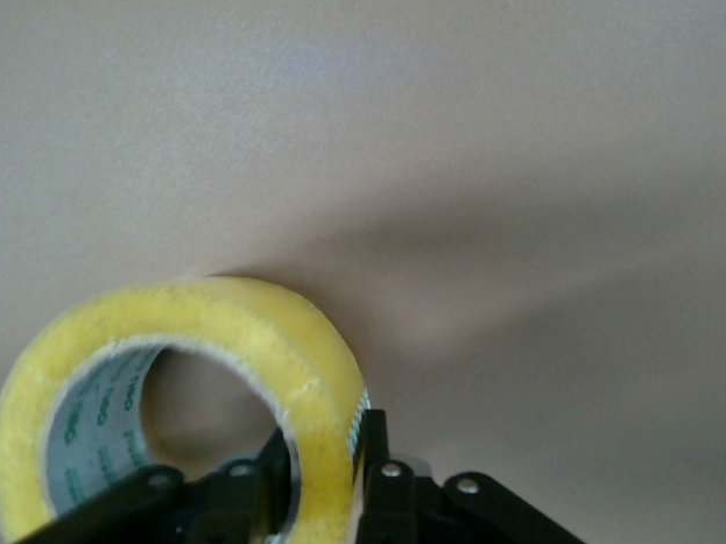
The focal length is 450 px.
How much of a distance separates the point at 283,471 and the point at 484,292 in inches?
3.85

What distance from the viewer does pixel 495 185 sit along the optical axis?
16.8 cm

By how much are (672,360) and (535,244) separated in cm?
7.5

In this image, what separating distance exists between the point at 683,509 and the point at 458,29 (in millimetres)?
217

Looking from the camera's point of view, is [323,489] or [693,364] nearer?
[323,489]

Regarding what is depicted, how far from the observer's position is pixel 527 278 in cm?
17.4

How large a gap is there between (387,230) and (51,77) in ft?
0.449

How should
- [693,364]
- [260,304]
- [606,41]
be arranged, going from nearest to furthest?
[260,304]
[606,41]
[693,364]

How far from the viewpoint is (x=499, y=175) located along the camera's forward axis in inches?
6.58

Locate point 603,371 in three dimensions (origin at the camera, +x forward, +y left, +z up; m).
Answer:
(0.180, -0.097, -0.040)

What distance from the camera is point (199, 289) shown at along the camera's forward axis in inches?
5.01

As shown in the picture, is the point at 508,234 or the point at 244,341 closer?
the point at 244,341

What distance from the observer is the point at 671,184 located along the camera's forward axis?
16.5cm

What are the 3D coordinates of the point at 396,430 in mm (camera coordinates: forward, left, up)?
(188, -14, -66)

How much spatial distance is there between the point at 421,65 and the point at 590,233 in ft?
0.291

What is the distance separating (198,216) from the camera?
0.174 m

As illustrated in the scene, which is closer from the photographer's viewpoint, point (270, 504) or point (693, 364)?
point (270, 504)

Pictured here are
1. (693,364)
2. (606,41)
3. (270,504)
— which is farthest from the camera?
(693,364)

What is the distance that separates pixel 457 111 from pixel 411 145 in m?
0.020

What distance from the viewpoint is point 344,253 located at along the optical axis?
175mm

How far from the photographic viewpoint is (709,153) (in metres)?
0.162

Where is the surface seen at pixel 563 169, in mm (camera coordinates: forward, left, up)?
(166, -74, 38)

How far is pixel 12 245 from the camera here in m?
0.179
